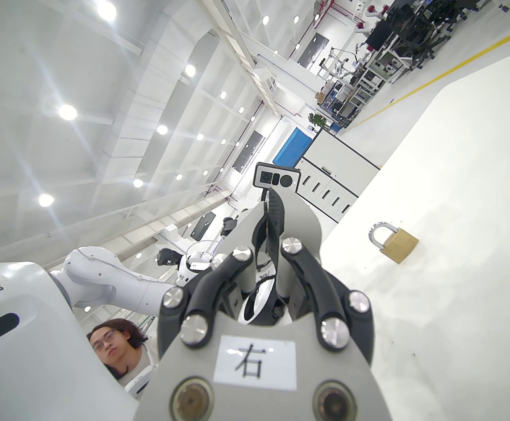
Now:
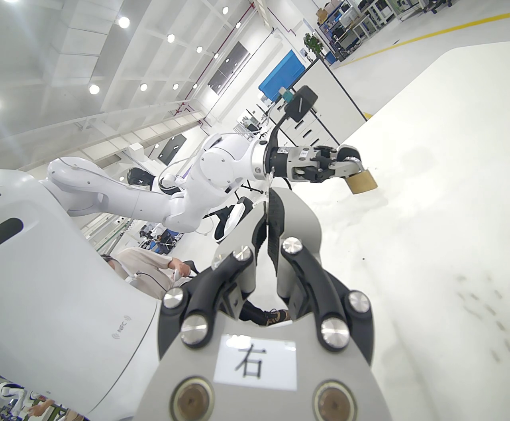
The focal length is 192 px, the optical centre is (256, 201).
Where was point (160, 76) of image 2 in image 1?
[192, 166]
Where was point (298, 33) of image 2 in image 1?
[303, 114]
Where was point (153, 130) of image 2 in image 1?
[186, 211]
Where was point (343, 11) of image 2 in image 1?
[337, 89]
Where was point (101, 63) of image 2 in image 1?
[144, 162]
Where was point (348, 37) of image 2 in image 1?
[347, 108]
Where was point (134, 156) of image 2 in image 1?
[168, 236]
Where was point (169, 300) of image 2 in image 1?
on the gripper
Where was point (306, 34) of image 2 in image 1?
[310, 114]
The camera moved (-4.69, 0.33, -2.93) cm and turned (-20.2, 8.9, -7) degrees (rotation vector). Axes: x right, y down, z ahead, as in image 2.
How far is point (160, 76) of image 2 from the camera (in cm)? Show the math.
Same point in image 1: (192, 166)
Lens distortion: too large to triangulate
Depth ≈ 440.5 cm
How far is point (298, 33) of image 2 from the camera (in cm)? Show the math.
Same point in image 1: (303, 114)
Lens distortion: too large to triangulate
Depth ≈ 501.1 cm
